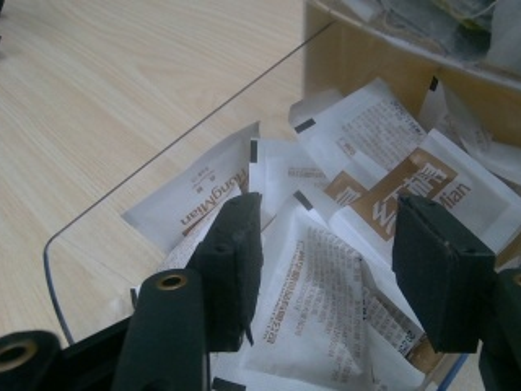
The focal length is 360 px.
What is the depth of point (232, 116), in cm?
15.3
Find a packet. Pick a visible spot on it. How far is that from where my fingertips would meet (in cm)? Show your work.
Where the fingertips would meet: pixel (323, 216), depth ≈ 11.2 cm
Packet: pixel (165, 215), depth ≈ 14.8 cm
Ahead = object depth − fingertip depth = 14.8 − 11.2 = 3.6 cm
Right of the fingertips ≈ -6.3 cm
Down from the fingertips ≈ 0.2 cm
Total distance = √(ahead² + right² + down²) = √(3.6² + (-6.3)² + 0.2²) = 7.3 cm
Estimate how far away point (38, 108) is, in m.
0.269
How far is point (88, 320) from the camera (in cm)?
16.4
